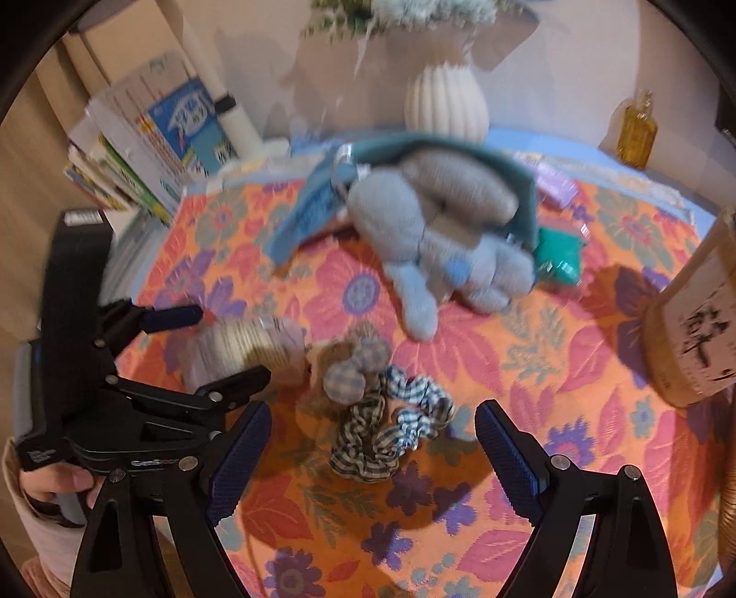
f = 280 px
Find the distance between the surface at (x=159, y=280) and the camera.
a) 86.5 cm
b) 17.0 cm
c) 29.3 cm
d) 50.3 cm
c
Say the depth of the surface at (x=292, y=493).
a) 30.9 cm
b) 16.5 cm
b
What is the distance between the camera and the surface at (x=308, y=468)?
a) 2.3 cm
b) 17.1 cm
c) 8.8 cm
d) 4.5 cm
b
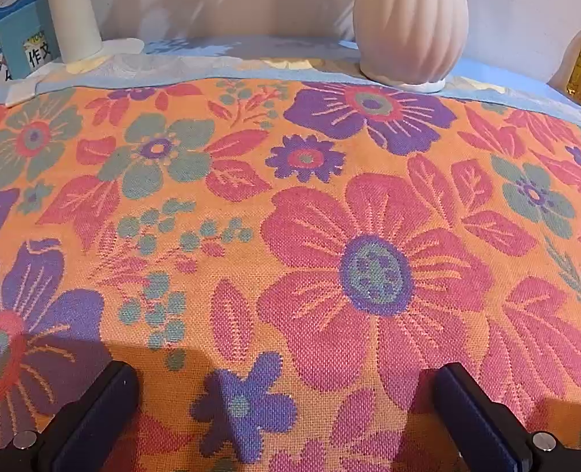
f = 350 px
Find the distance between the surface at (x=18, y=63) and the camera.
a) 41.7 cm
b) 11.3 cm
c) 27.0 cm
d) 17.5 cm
c
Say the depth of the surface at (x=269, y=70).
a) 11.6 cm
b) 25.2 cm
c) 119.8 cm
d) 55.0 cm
b
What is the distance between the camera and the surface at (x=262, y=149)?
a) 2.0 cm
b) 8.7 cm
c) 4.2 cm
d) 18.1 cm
d
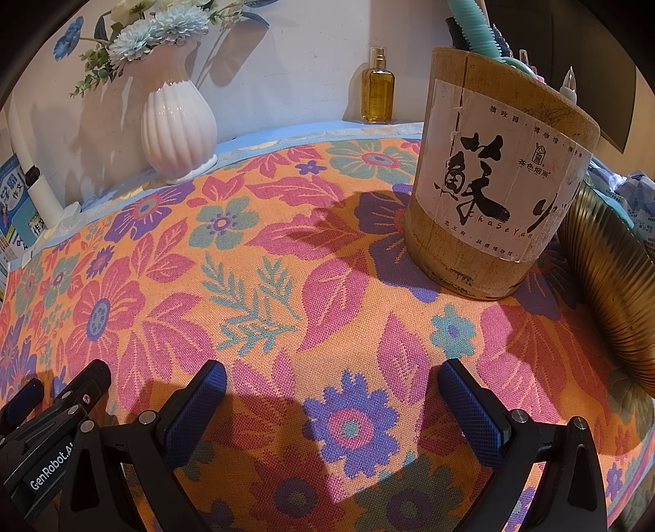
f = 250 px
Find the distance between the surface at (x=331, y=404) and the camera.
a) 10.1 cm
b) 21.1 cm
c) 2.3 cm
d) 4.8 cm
a
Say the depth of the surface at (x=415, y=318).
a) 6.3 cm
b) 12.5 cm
b
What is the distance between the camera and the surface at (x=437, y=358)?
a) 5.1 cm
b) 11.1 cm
b
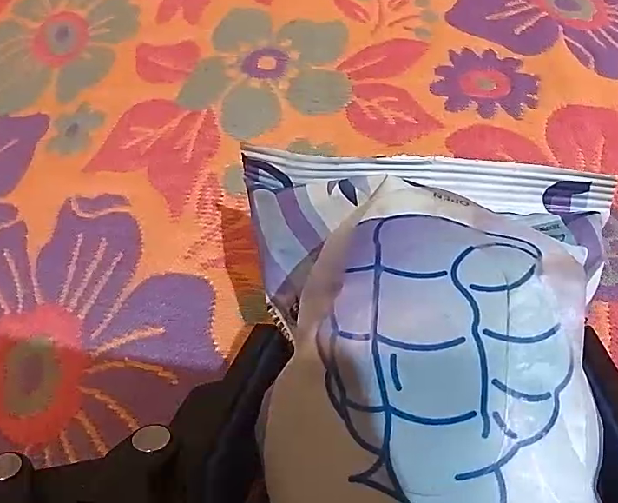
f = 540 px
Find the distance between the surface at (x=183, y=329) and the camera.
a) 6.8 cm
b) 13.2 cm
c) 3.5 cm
b
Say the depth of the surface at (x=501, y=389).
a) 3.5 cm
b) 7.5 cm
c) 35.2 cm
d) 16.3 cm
b
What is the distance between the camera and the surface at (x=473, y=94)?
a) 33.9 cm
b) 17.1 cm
b
